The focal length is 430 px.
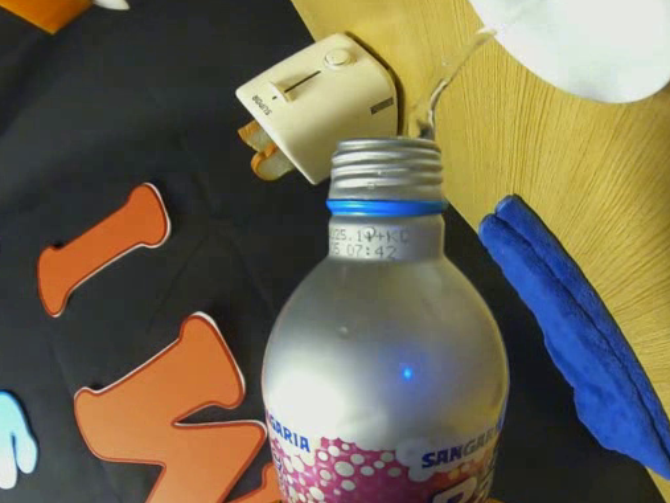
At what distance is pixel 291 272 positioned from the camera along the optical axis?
0.556m

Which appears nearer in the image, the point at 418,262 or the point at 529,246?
the point at 418,262

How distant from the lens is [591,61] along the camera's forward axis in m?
0.077

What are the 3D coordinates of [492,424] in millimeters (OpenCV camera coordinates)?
(33, 40, 77)

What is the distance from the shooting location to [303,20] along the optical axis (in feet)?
1.946

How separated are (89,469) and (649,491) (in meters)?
0.795

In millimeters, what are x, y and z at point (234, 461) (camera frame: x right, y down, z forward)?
(-129, 280, 443)

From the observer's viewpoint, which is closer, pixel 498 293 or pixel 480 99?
pixel 480 99

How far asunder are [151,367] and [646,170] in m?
0.602

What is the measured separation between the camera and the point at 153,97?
1.948 feet

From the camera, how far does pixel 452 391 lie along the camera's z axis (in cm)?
7.3

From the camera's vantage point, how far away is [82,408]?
0.541 meters

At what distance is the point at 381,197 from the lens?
85 mm

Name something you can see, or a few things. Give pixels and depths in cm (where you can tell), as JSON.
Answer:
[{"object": "silver water bottle", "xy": [385, 385]}, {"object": "white teacup", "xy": [570, 8]}, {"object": "blue cloth", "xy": [583, 346], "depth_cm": 31.5}]

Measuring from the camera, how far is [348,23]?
15.79 inches

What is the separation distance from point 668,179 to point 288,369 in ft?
0.604

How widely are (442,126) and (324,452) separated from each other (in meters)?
0.378

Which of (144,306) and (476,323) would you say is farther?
(144,306)
